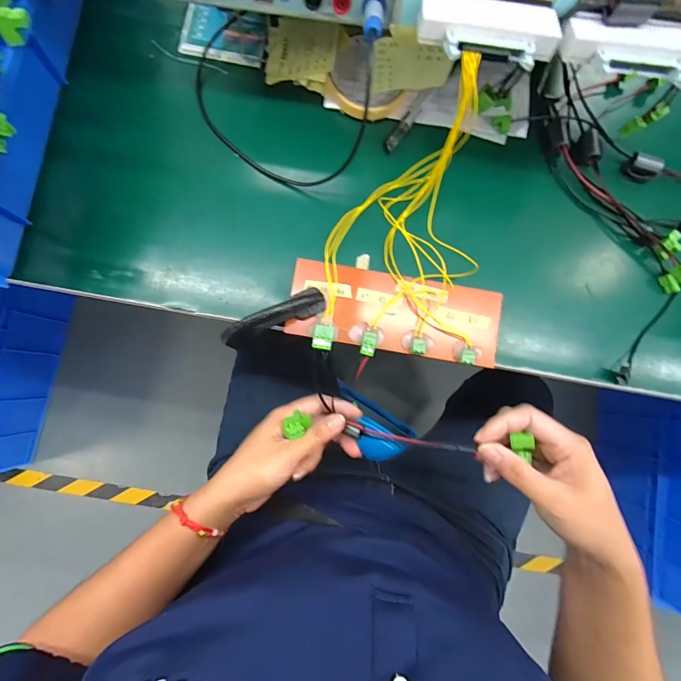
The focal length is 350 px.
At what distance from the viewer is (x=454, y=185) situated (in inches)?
18.13

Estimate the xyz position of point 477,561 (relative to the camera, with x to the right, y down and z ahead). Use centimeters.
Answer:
(16.5, 26.6, 42.5)

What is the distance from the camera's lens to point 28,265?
1.125 feet

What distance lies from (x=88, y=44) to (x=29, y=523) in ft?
4.289

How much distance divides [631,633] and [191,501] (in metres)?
0.375

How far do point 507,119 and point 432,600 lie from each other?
1.419ft

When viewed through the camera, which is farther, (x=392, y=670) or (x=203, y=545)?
(x=203, y=545)

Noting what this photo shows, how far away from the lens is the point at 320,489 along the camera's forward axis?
0.411 m

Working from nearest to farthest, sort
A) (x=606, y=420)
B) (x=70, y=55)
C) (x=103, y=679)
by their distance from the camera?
(x=103, y=679) < (x=70, y=55) < (x=606, y=420)

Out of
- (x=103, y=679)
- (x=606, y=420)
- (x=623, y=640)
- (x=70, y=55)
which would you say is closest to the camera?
(x=103, y=679)

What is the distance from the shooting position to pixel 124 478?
100.2cm

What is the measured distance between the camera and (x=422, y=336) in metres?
0.328

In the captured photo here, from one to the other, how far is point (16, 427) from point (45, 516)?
0.367 meters

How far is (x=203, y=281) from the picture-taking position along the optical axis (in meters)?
0.339

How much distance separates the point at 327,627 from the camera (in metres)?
0.208

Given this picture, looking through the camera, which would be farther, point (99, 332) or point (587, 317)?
point (99, 332)

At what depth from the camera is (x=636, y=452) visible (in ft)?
2.941

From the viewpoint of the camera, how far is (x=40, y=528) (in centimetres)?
109.7

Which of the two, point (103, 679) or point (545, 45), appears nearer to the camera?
point (103, 679)

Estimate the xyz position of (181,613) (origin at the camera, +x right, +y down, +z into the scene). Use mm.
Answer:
(-92, 159, 204)

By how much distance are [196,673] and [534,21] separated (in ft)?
1.497

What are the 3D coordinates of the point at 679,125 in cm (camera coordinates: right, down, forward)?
(39.2, -24.9, 41.2)

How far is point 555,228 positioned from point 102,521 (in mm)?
1489
